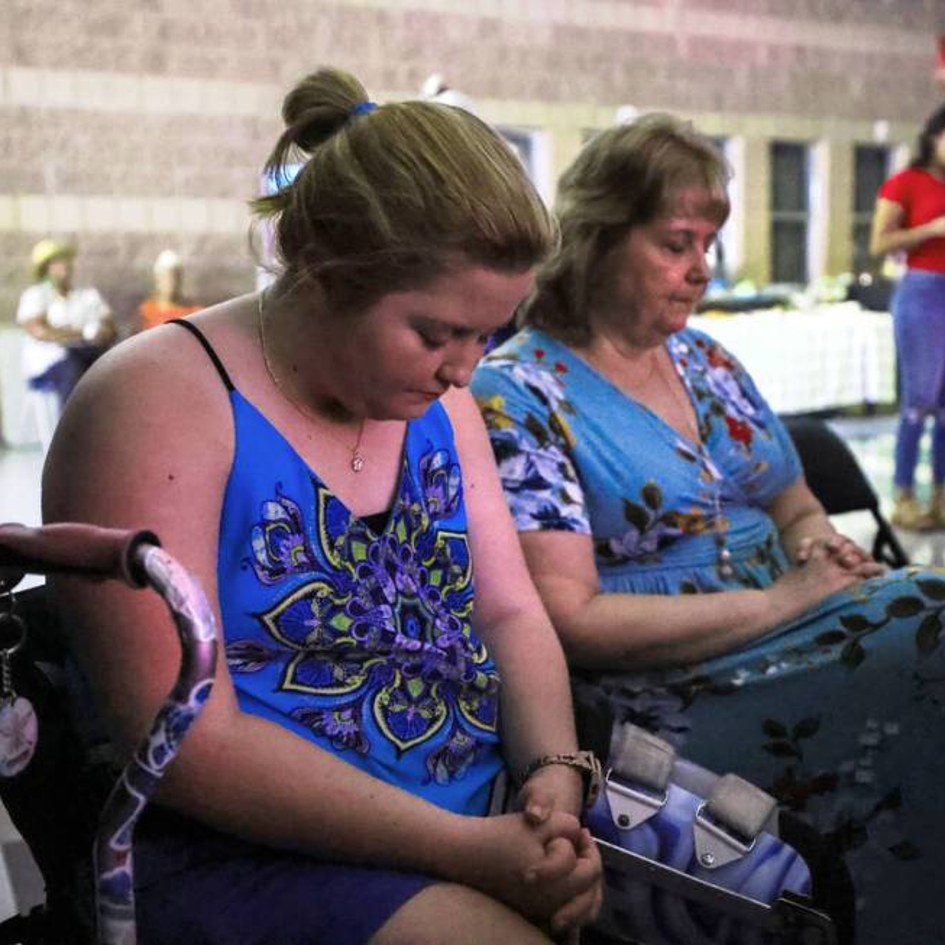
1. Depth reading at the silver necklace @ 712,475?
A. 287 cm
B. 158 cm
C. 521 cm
A
